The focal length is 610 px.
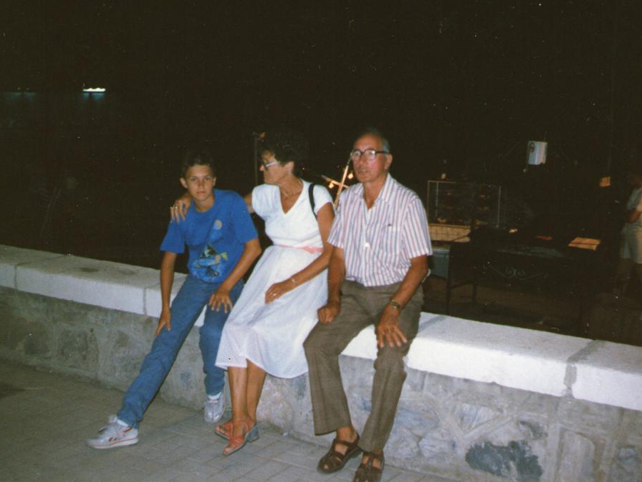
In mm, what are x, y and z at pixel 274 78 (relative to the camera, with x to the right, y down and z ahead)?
(-605, -2133, 8025)

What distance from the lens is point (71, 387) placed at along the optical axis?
4.54 m

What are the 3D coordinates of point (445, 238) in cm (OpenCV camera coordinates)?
(203, -3, 990)

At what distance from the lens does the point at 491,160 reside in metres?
11.0

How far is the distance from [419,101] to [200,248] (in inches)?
242

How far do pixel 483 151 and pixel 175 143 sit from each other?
25.3ft

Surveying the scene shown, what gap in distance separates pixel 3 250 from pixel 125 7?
344 centimetres

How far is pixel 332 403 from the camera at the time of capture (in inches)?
131

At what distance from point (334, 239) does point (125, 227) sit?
38.2 ft

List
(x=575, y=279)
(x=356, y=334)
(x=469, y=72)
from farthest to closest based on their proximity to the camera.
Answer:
(x=469, y=72), (x=575, y=279), (x=356, y=334)

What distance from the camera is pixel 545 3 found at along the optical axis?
877 cm

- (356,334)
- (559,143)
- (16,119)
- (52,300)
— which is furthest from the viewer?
(16,119)

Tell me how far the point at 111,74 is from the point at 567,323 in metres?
7.08

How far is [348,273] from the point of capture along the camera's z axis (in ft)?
11.9

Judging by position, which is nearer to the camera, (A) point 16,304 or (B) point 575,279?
(A) point 16,304

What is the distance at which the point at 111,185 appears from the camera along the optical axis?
716 inches

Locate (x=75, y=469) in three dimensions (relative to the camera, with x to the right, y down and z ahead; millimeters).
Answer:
(-1356, 1260, 3376)

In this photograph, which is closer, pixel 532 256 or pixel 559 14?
pixel 532 256

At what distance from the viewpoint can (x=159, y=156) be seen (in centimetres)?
1664

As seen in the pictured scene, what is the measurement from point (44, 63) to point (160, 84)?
1.55 metres

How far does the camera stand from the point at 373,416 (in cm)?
315

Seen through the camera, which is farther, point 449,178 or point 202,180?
point 449,178

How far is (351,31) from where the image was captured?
25.4 feet
